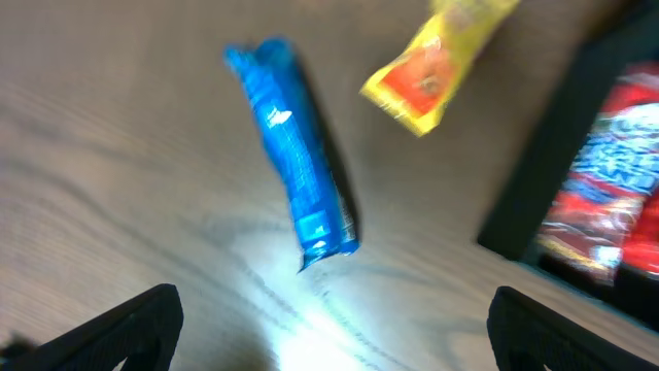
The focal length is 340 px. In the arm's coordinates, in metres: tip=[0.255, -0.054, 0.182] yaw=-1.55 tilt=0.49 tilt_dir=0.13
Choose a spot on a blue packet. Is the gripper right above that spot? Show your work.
Blue packet: pixel (264, 66)
Where the gripper would land: (341, 238)
Offset right in the picture ≈ -0.059 m
Offset up in the picture ≈ 0.127 m
Picture right, in the arm's axes = (cos(yaw), sin(yaw)) = (cos(-1.55), sin(-1.55)) = (0.021, -1.000)
Picture up, in the arm's axes = (-sin(yaw), cos(yaw)) = (1.000, 0.021)
Move = offset right × picture right + offset up × picture up = -0.059 × (0.021, -1.000) + 0.127 × (1.000, 0.021) = (0.126, 0.062) m
New position = tip + move = (0.255, -0.054) + (0.126, 0.062) = (0.381, 0.008) m
Length of the move = √(0.126² + 0.062²) = 0.140 m
Lined up (within 0.02 m)? 0.140 ≥ 0.02, so no
